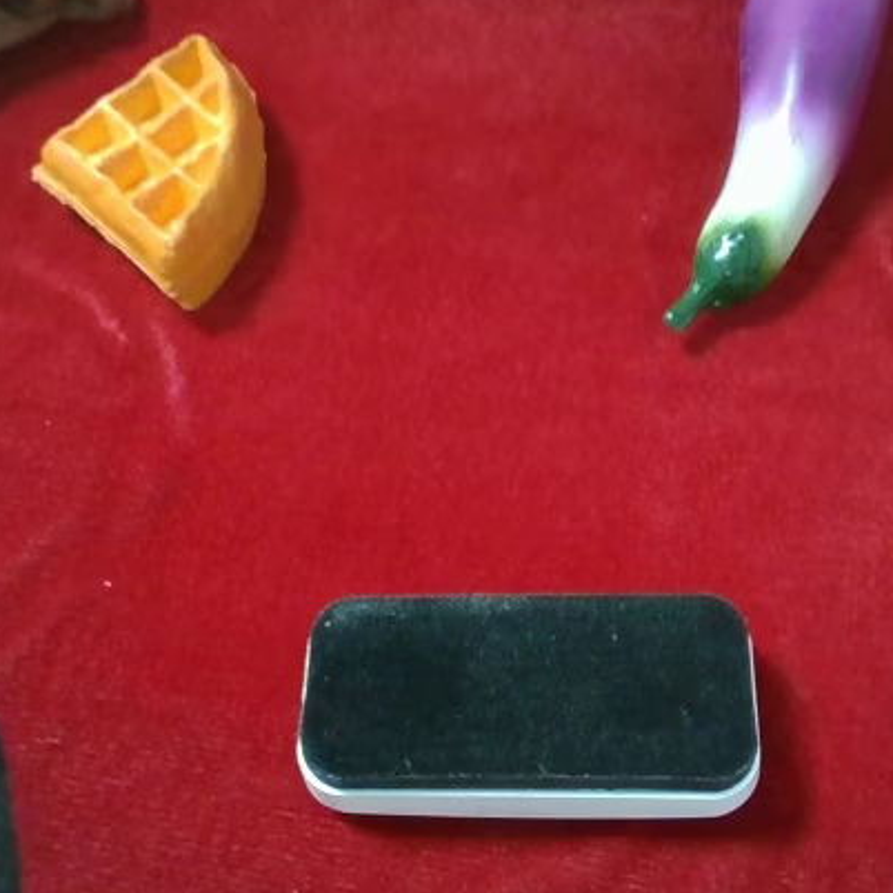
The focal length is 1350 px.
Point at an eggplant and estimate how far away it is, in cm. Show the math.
Location: (796, 98)
Edges: (738, 113), (852, 142)
Size in the image = sqrt((852 - 738)^2 + (142 - 113)^2) = 118 px
True size ≈ 4.0 cm
Distance from the camera = focal length * true size / size in the image = 1350 * 4.0 / 118 = 45.8 cm
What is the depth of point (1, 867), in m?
0.11
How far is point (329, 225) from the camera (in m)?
0.50
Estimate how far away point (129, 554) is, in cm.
43.8
